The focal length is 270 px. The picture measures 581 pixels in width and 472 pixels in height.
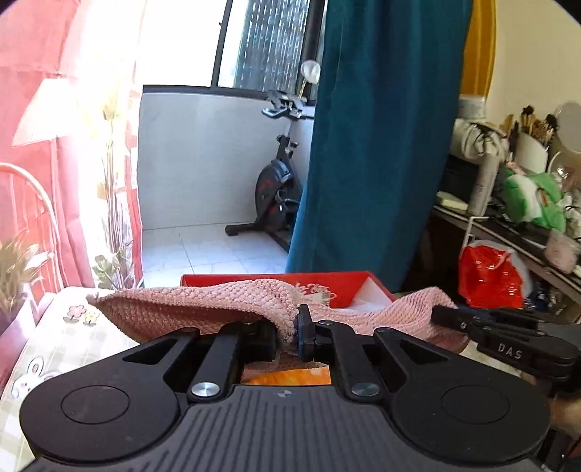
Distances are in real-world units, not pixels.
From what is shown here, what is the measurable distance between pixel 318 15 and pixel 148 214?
224.2cm

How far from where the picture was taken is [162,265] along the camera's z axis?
148.3 centimetres

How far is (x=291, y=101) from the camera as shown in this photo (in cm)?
160.9

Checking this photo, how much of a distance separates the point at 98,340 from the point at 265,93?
202.3 centimetres

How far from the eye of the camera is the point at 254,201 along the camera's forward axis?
211.8 cm

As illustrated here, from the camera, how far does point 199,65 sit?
1600 mm

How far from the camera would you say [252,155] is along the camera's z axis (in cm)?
196.7

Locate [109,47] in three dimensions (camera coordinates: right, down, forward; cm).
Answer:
(-44.8, -50.0, 43.0)

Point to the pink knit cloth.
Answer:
[189, 309]

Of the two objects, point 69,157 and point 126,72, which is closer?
point 69,157

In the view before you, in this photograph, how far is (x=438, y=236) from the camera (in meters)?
0.77

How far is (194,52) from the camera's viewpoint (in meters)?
1.53

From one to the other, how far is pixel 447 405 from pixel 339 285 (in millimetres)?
392

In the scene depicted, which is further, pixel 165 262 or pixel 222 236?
pixel 222 236

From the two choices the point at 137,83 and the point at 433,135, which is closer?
the point at 433,135

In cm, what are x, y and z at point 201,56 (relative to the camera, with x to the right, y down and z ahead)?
(-63.0, -140.0, 157.6)

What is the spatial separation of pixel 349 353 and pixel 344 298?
0.39 m

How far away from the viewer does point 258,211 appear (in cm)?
193.2
